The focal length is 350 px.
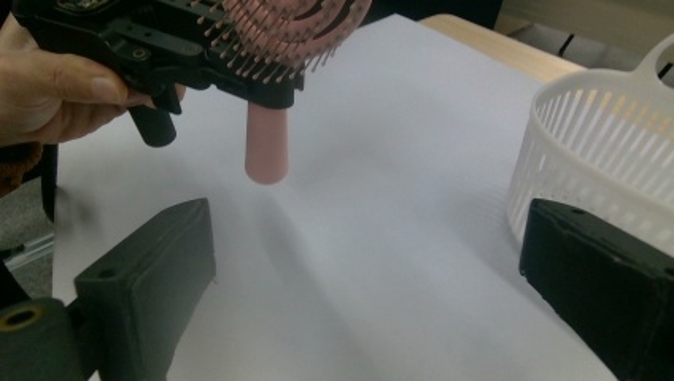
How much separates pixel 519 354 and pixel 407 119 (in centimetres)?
23.3

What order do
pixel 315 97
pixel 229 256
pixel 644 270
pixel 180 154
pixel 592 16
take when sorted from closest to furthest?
1. pixel 644 270
2. pixel 229 256
3. pixel 180 154
4. pixel 315 97
5. pixel 592 16

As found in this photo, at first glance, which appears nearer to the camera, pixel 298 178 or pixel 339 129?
pixel 298 178

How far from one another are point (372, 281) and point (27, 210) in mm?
1385

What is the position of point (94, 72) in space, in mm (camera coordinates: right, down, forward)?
(-109, -53, 154)

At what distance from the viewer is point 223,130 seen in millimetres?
376

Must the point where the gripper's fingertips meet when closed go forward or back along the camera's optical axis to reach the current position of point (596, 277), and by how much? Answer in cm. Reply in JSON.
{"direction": "back", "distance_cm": 4.3}

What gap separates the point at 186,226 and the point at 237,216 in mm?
219

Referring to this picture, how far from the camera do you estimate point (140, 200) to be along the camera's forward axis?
1.032ft

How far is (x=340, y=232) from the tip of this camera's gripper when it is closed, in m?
0.159

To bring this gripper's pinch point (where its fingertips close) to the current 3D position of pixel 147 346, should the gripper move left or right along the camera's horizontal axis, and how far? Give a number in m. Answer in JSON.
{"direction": "left", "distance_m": 0.043}

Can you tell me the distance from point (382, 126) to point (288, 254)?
6.68 inches

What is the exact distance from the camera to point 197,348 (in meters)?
0.218

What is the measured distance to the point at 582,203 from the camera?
0.178 meters

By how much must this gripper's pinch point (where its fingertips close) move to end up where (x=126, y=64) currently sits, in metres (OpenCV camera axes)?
(-0.101, -0.062, 0.038)

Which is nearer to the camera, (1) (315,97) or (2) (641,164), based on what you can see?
(2) (641,164)

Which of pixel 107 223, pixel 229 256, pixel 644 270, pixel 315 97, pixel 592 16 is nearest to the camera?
pixel 644 270

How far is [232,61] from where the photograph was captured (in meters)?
0.154

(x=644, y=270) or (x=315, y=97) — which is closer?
(x=644, y=270)

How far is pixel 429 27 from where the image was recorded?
547mm

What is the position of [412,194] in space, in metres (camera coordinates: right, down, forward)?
(0.063, 0.004, 0.287)

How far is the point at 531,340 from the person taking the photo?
202 millimetres

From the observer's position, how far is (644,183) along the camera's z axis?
238 millimetres

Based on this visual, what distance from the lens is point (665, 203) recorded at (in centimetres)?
14.7

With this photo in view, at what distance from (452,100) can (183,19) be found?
282 mm

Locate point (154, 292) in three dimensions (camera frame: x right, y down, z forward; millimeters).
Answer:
(-34, 19, 64)

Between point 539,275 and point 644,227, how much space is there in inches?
4.63
